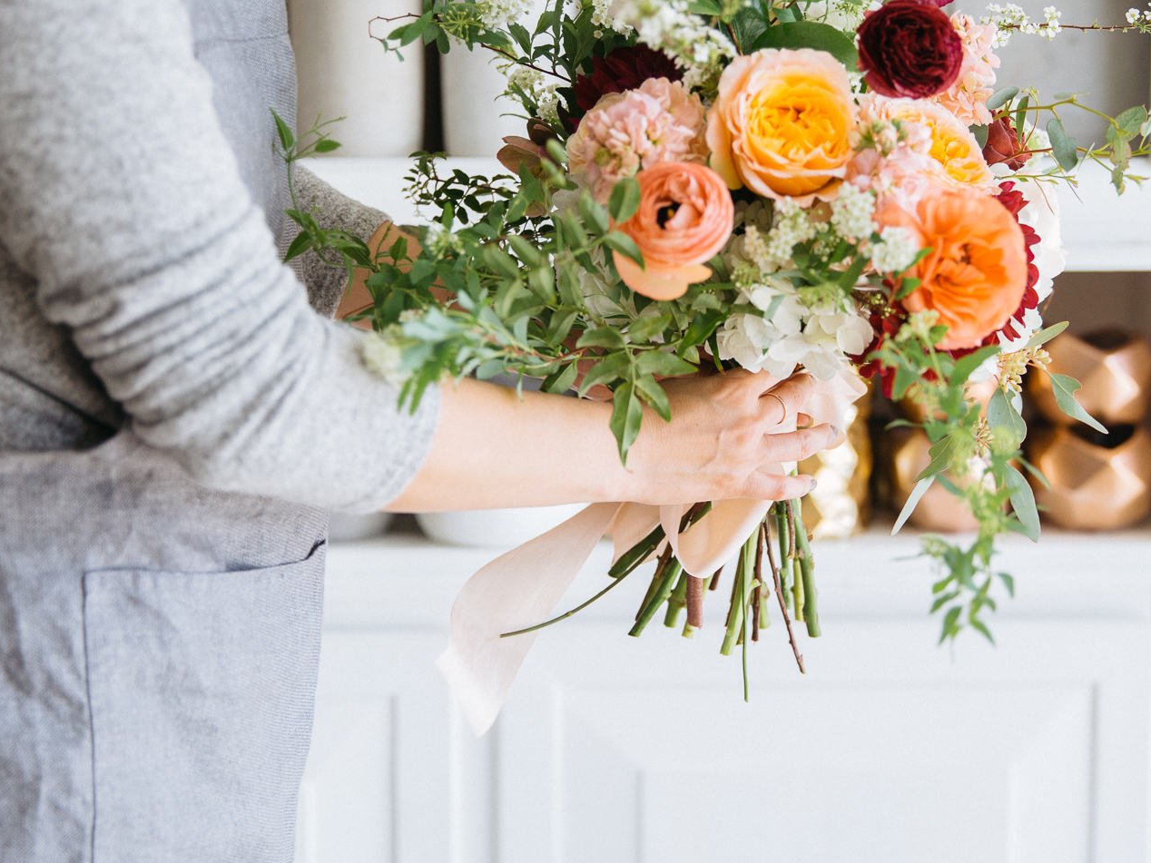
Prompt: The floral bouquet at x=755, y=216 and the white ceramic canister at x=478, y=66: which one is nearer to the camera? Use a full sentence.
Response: The floral bouquet at x=755, y=216 and the white ceramic canister at x=478, y=66 differ in depth, and the closer of them is the floral bouquet.

